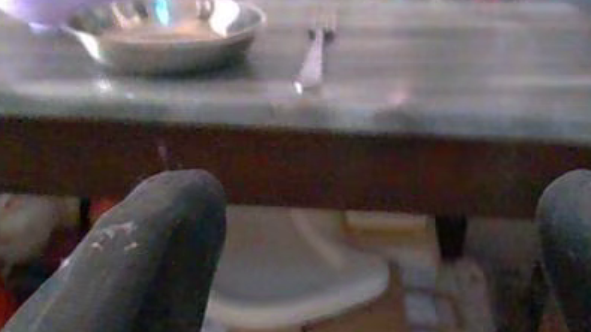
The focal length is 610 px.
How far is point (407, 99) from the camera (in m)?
0.386
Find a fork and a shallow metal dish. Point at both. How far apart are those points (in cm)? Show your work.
Fork: pixel (307, 81), depth ≈ 39.9 cm
Shallow metal dish: pixel (162, 27), depth ≈ 46.1 cm
Difference in the image plane ≈ 12.5 cm
Depth difference = 46.1 − 39.9 = 6.2 cm
Straight-line distance = √(difference in the image plane² + depth difference²) = √(12.5² + 6.2²) = 14.0 cm
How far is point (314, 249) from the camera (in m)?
0.895
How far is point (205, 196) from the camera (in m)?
0.091
